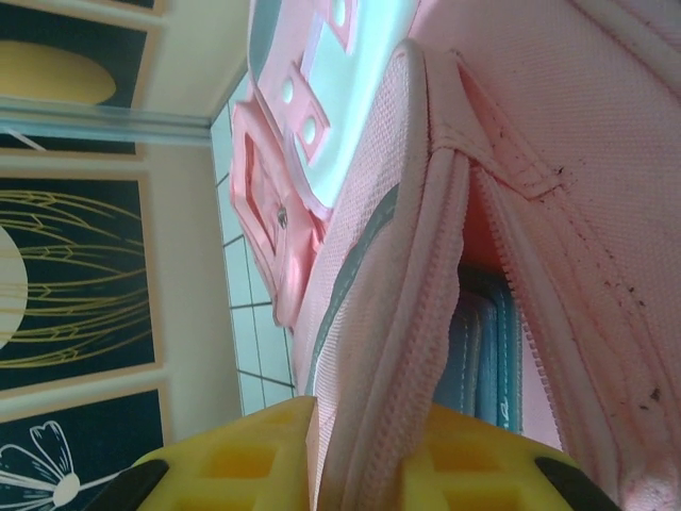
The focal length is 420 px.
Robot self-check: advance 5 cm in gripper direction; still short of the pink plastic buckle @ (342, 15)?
yes

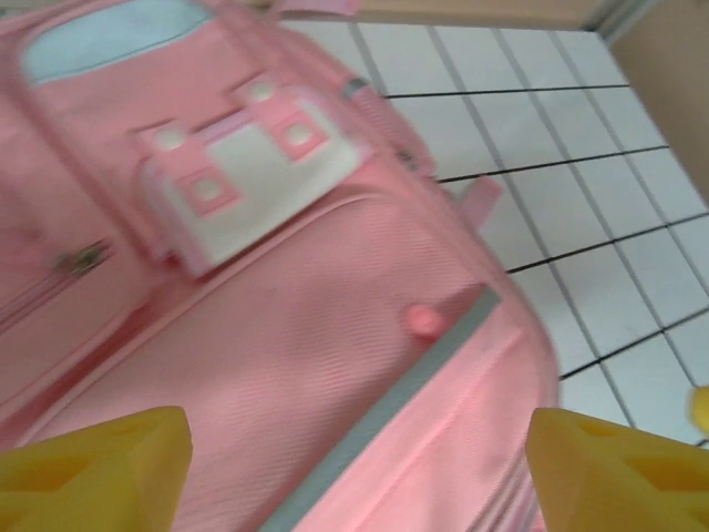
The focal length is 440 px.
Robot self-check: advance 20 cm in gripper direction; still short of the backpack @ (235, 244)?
no

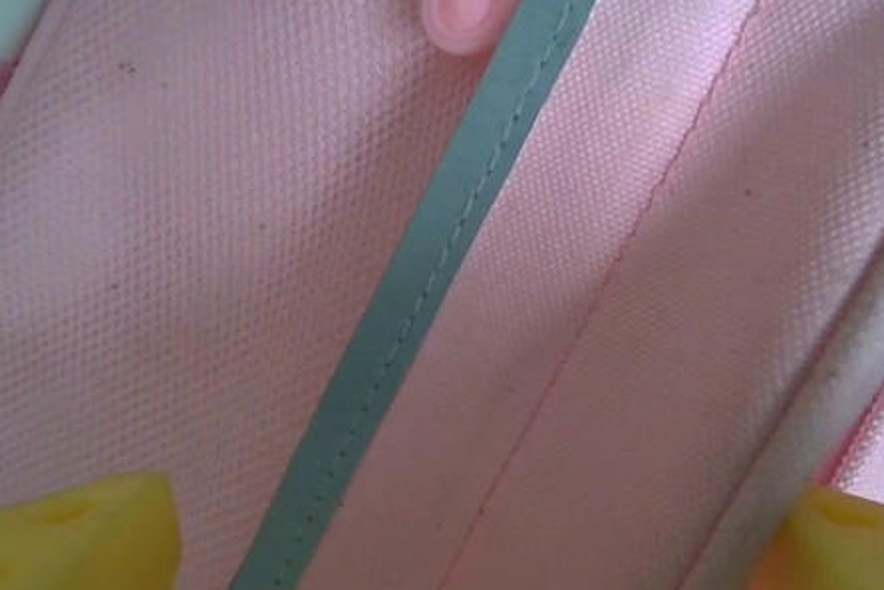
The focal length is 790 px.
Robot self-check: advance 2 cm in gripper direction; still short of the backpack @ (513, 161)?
yes

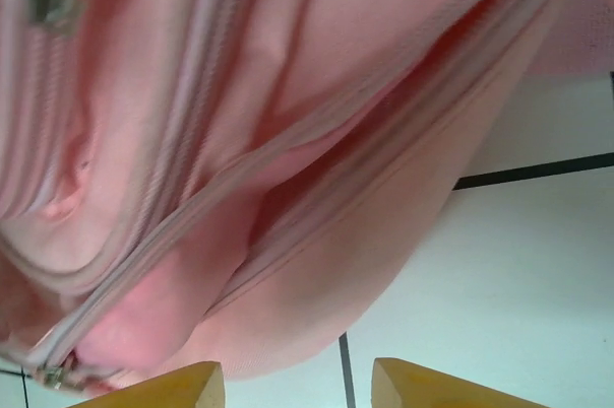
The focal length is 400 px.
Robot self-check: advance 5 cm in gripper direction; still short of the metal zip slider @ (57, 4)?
no

